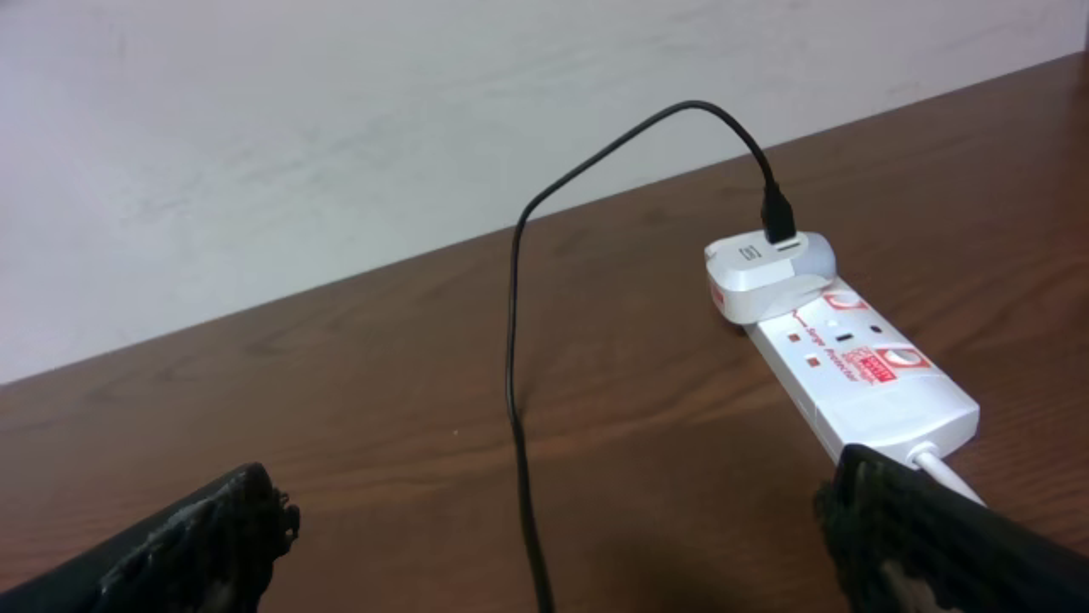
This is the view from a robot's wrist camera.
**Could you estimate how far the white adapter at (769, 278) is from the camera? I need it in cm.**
31.2

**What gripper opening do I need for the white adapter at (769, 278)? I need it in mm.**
70

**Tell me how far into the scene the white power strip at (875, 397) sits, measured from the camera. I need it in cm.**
25.6

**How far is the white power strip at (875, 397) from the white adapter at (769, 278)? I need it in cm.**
8.5

